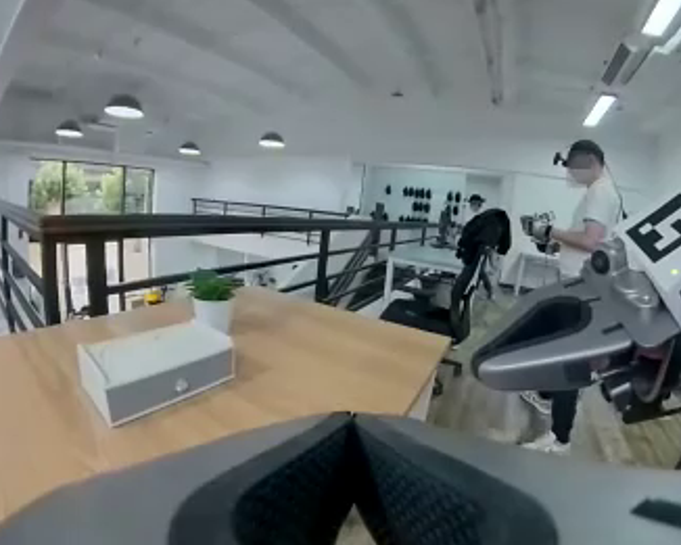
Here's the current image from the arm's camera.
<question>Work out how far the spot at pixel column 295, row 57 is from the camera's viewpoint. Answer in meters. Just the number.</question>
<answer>4.301</answer>
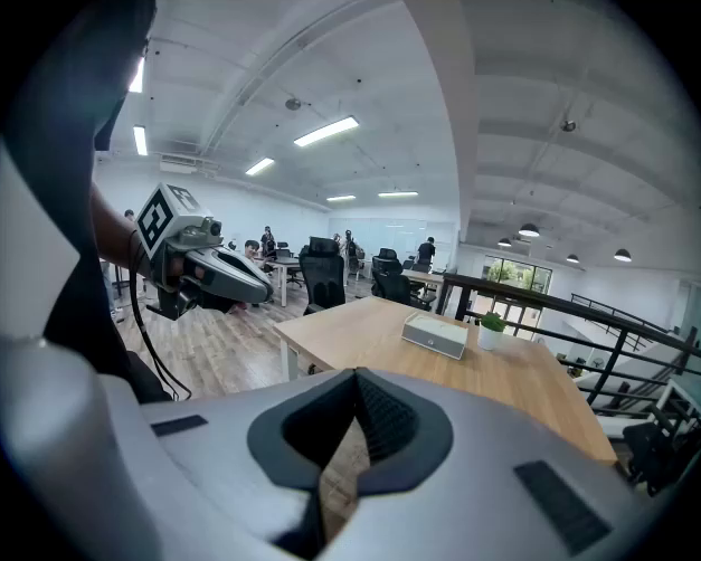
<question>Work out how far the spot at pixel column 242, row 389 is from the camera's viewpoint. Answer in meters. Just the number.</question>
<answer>1.071</answer>
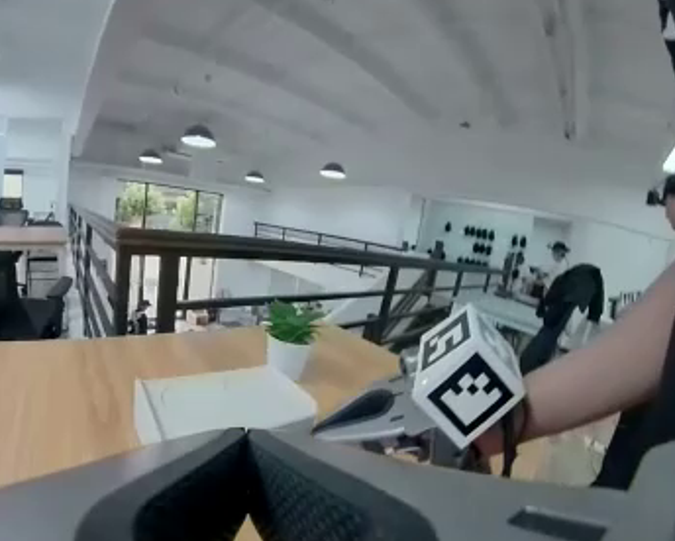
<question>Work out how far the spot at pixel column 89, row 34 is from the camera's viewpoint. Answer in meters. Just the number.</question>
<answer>2.438</answer>
